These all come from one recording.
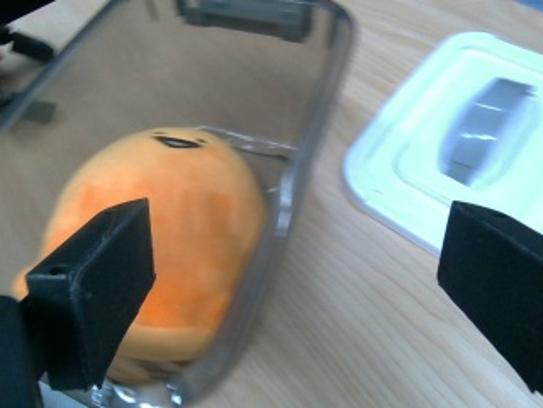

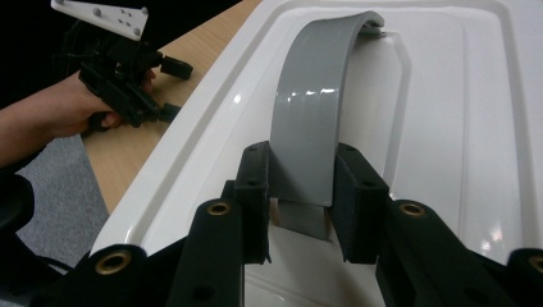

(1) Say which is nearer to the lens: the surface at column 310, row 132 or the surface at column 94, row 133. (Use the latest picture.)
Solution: The surface at column 310, row 132.
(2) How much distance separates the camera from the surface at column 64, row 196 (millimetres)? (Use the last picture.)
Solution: 1194 mm.
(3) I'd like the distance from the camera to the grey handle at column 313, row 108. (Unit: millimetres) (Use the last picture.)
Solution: 111 mm.
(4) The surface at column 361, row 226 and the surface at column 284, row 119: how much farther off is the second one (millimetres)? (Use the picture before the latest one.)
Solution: 59 mm.
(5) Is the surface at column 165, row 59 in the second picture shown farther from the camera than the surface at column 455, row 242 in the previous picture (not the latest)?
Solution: Yes.
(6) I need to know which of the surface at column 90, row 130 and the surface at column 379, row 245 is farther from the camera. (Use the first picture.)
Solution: The surface at column 90, row 130.
